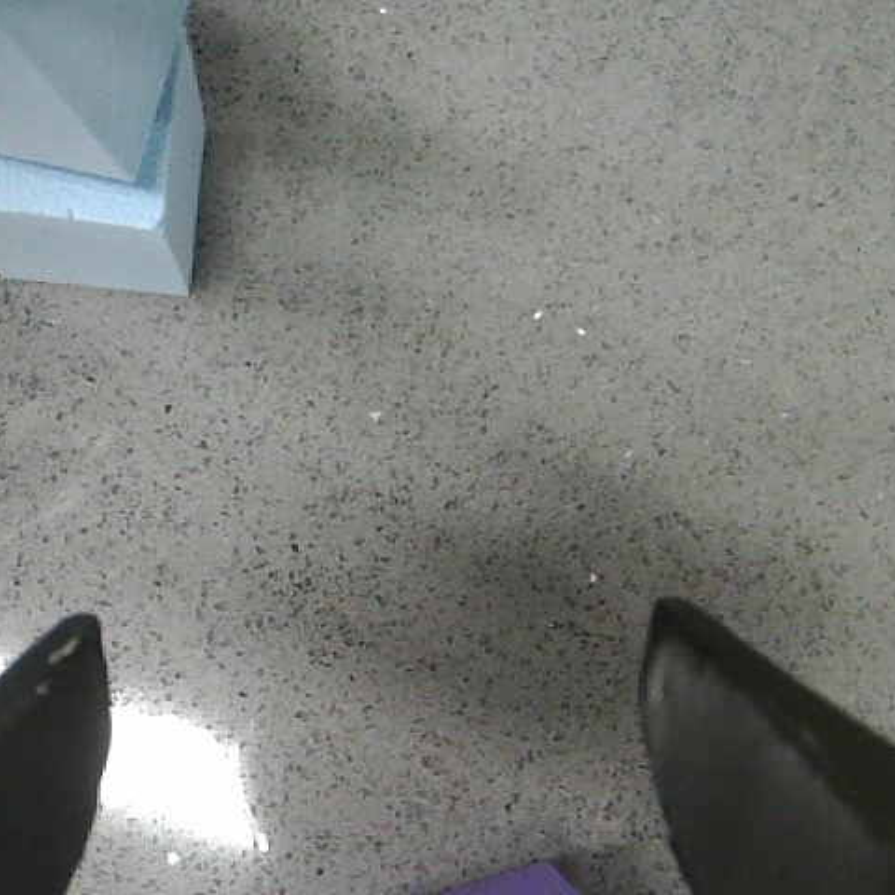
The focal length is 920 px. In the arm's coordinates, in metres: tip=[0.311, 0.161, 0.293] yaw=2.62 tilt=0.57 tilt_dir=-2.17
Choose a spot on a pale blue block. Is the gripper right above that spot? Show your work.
Pale blue block: pixel (47, 224)
Spot straight below the gripper: (365, 642)
Gap right in the picture ~ -0.085 m
Gap up in the picture ~ 0.112 m
Picture right, in the arm's axes = (cos(yaw), sin(yaw)) = (cos(2.62), sin(2.62)) = (-0.867, 0.498)
Picture up, in the arm's axes = (-sin(yaw), cos(yaw)) = (-0.498, -0.867)
Move = gap right * picture right + gap up * picture up = -0.085 * (-0.867, 0.498) + 0.112 * (-0.498, -0.867) = (0.018, -0.139) m
New position = tip + move = (0.311, 0.161) + (0.018, -0.139) = (0.329, 0.022) m
Distance to move = sqrt(0.018**2 + (-0.139)**2) = 0.140 m
Lined up (within 0.02 m)? 0.140 >= 0.02, so no
